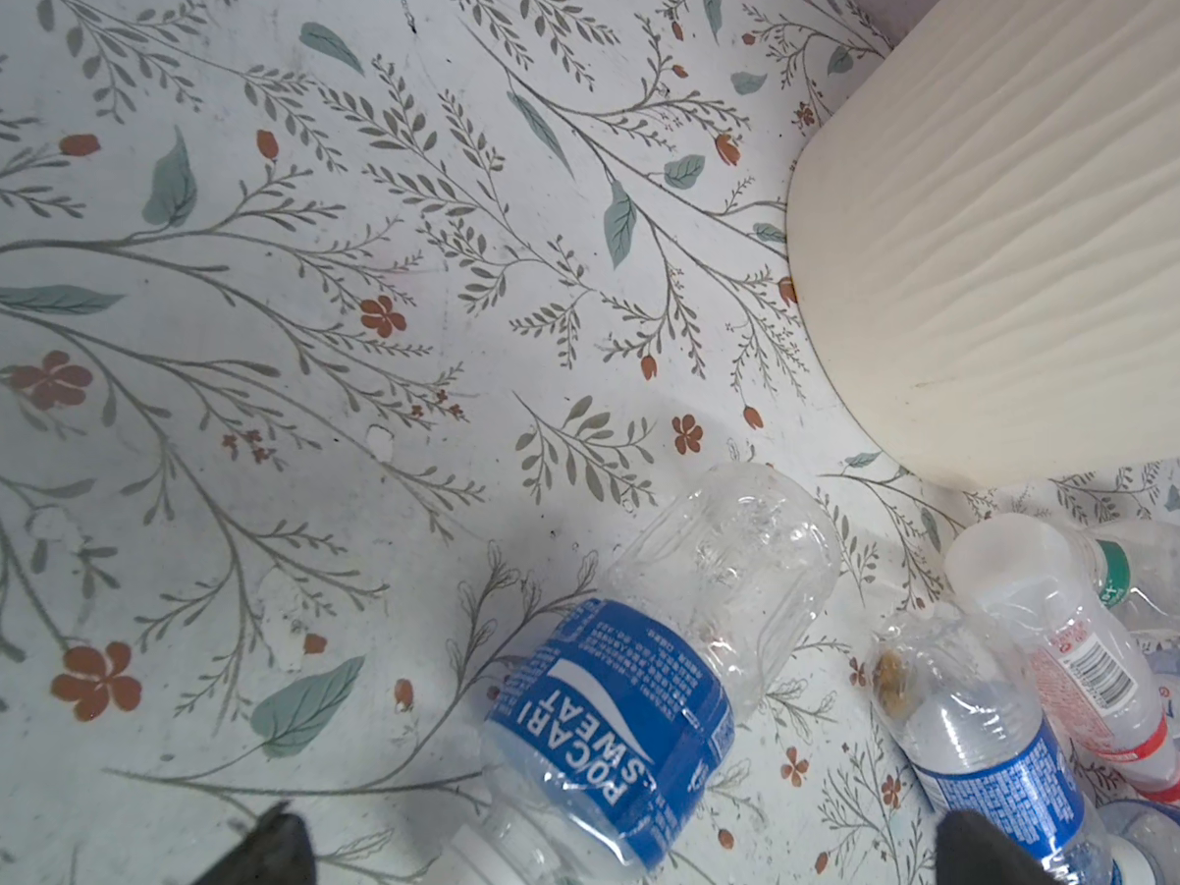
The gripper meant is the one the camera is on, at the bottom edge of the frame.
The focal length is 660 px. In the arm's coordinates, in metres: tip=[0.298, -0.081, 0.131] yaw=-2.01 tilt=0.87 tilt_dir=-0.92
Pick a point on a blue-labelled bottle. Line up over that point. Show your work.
Blue-labelled bottle: pixel (618, 709)
Where the gripper would land: (420, 763)
Gap right in the picture ≈ 0.037 m
Gap up in the picture ≈ 0.016 m
Picture right, in the arm's axes = (cos(yaw), sin(yaw)) = (cos(-2.01), sin(-2.01)) = (-0.425, -0.905)
Picture up, in the arm's axes = (-sin(yaw), cos(yaw)) = (0.905, -0.425)
Move = gap right × picture right + gap up × picture up = 0.037 × (-0.425, -0.905) + 0.016 × (0.905, -0.425) = (-0.001, -0.040) m
New position = tip + move = (0.298, -0.081) + (-0.001, -0.040) = (0.297, -0.121) m
Distance to move = √((-0.001)² + (-0.040)²) = 0.040 m
Lined up before the move (within 0.02 m)? 0.040 ≥ 0.02, so no
